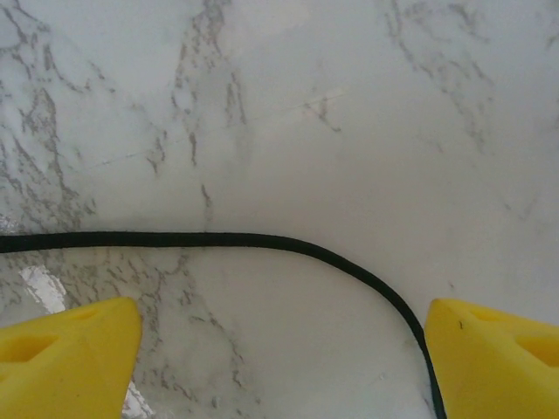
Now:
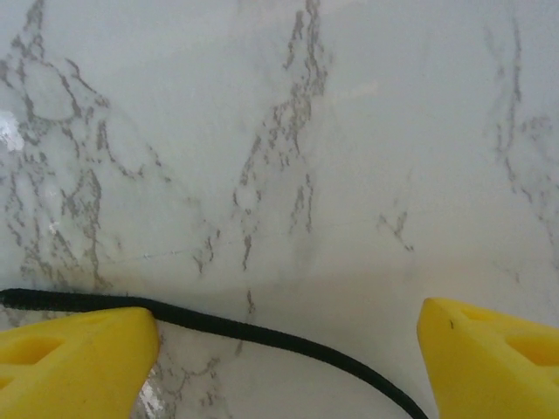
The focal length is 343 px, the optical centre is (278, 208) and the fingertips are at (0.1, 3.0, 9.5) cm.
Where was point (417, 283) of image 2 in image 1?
[352, 161]
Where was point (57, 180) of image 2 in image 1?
[14, 101]
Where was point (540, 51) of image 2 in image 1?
out of view
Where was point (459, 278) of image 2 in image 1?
[389, 152]
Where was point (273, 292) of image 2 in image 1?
[224, 183]
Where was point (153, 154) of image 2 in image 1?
[95, 69]
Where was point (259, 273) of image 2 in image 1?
[209, 167]
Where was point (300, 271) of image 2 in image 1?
[244, 161]
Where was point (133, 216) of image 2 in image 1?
[86, 126]
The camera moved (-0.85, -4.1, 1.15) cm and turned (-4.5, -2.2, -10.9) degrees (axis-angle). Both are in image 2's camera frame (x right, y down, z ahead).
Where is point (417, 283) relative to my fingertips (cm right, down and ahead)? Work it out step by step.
Same point in image 1: (352, 161)
Lens distortion: small
Corrected for the turn = (352, 161) rotated by (4.5, 2.2, 10.9) degrees = (377, 149)
Parallax in y = 149 - 283 = -134 px
Pixels from centre = 149 - 208 = -59 px
Depth = (focal length * move down - pixels from centre * move ahead) / parallax = (343 * (-4.1) - (-59) * 1.15) / (-134) = (-1406.3 - (-67.85)) / (-134) = -1338.45 / (-134) = 10.0 cm
Right of the camera = (x - centre x) * depth / focal length = (417 - 278) * 10.0 / 343 = 4.1 cm
Down from the camera = (y - centre y) * depth / focal length = (283 - 208) * 10.0 / 343 = 2.2 cm
From the fingertips = (right, down, depth) - fingertips = (4.1, 2.2, 10.0) - (0.1, 3.0, 9.5) = (4.0, -0.8, 0.5) cm
Between the fingers? maybe
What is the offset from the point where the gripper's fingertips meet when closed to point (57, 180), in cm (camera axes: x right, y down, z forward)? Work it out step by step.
Same point in image 1: (14, 101)
Lens distortion: small
Corrected for the turn = (14, 101) rotated by (4.5, 2.2, 10.9) degrees = (53, 26)
Parallax in y = 26 - 180 = -154 px
Pixels from centre = 26 - 208 = -182 px
Depth = (focal length * move down - pixels from centre * move ahead) / parallax = (343 * (-4.1) - (-182) * 1.15) / (-154) = (-1406.3 - (-209.3)) / (-154) = -1197 / (-154) = 7.8 cm
Right of the camera = (x - centre x) * depth / focal length = (57 - 278) * 7.8 / 343 = -5.0 cm
Down from the camera = (y - centre y) * depth / focal length = (180 - 208) * 7.8 / 343 = -0.6 cm
From the fingertips = (right, down, depth) - fingertips = (-5.0, -0.6, 7.8) - (0.1, 3.0, 9.5) = (-5.1, -3.6, -1.7) cm
Between the fingers? no
